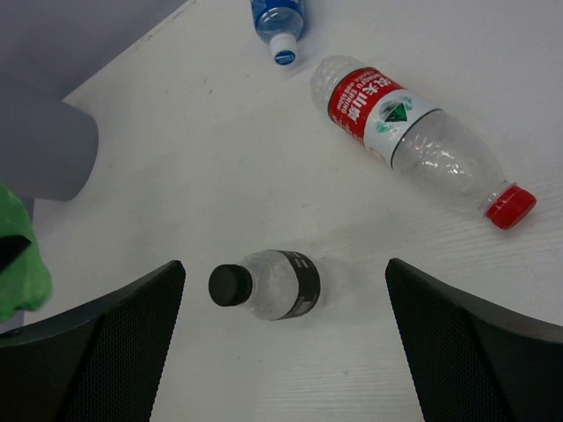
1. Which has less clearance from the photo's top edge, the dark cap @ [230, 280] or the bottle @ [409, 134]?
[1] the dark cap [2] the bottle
2
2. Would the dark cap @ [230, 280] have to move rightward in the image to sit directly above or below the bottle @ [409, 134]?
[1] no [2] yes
2
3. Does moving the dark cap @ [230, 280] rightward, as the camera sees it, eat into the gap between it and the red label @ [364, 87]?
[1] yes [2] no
1
